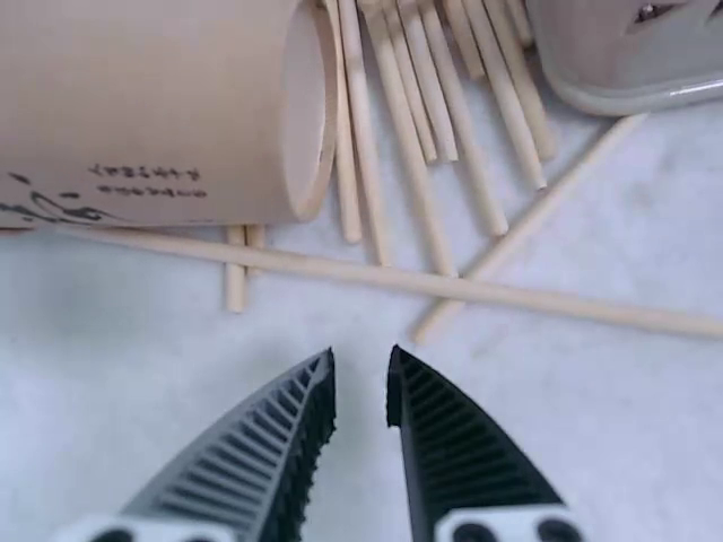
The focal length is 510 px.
Tell me the distance from the viewpoint to the chopsticks near x=428, y=124. Use cm. Answer in JSON. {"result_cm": 18.0}
What depth would a depth sensor at the camera report for the long chopstick near x=453, y=289? Use cm. Answer in JSON. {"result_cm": 17.2}
The surface at x=418, y=323 — depth? Use cm. Answer in JSON. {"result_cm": 17.6}
how far away is the surface at x=188, y=270 from the camera in this shot
Use cm. Answer in JSON. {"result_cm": 18.4}
From this vantage point, how far off is the surface at x=153, y=283? Use cm. Answer in JSON. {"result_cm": 18.5}
